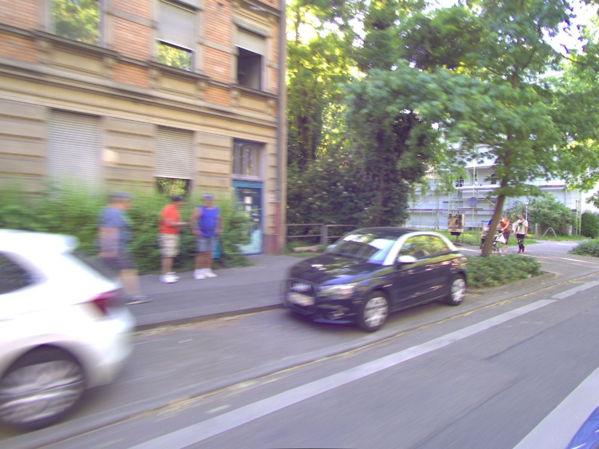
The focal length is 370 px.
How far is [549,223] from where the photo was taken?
28.1 m

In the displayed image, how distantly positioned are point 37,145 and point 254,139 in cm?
565

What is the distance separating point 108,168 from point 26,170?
5.18ft

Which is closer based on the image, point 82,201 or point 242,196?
point 82,201

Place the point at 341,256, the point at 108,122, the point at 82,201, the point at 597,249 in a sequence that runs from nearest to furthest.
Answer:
the point at 341,256 → the point at 82,201 → the point at 108,122 → the point at 597,249

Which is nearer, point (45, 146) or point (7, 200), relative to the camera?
point (7, 200)

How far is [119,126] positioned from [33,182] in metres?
2.23

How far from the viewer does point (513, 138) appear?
27.0 feet

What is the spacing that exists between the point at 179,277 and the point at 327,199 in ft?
27.6

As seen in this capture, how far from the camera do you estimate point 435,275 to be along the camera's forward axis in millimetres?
6339

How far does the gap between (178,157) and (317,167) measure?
607 cm

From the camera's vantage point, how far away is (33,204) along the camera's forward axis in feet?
27.2

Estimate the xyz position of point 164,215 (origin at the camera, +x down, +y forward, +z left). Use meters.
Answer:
(-0.18, 7.63, 2.74)

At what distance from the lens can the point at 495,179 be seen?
1016 centimetres

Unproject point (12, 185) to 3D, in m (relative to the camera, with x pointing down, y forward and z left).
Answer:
(-0.70, 7.07, 5.31)

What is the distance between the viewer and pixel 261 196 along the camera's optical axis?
12285 mm

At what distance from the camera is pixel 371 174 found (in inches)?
585

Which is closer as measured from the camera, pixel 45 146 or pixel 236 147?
pixel 45 146

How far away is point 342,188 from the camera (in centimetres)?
1519

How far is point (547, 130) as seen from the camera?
9094 millimetres

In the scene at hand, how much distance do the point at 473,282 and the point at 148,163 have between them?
855 cm

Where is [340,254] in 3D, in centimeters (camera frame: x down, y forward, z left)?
(48, 616, -69)

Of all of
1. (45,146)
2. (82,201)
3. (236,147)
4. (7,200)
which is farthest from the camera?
(236,147)
